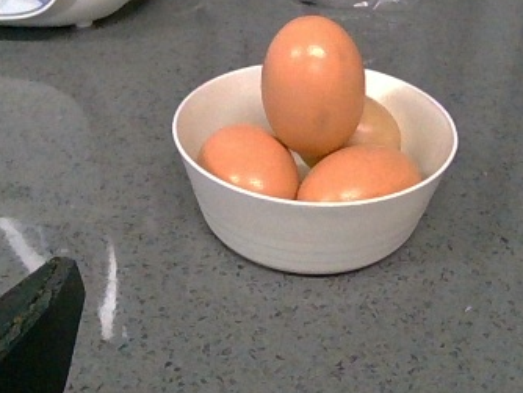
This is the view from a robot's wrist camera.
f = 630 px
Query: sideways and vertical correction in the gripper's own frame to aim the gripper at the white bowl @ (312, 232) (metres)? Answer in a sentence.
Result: You'd move 0.006 m right and 0.074 m down.
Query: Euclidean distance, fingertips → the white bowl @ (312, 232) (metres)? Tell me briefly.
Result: Looks like 0.128 m.
